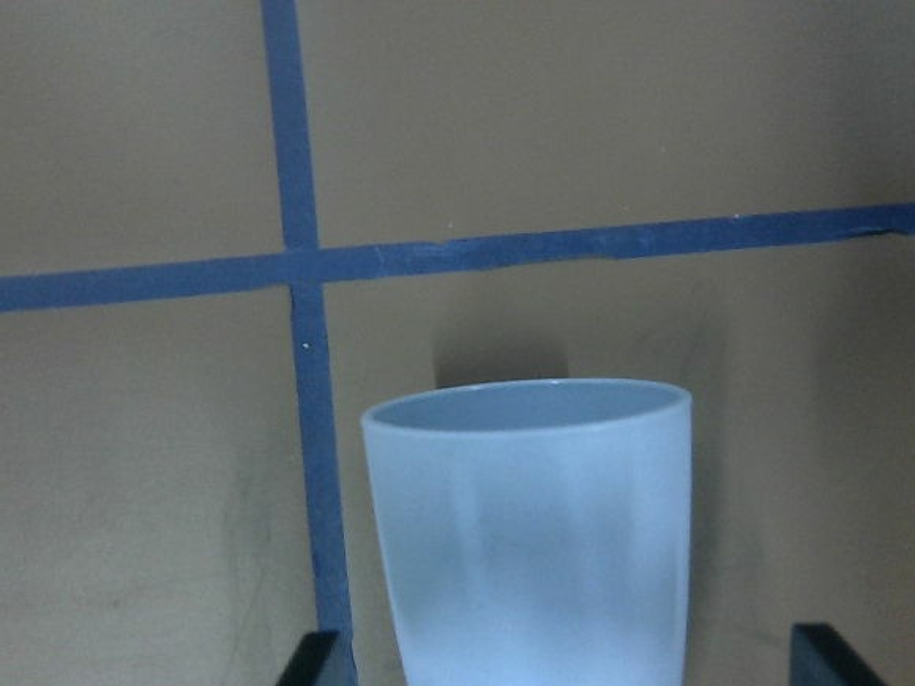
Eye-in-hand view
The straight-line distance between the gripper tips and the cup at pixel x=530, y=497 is 4.0cm.
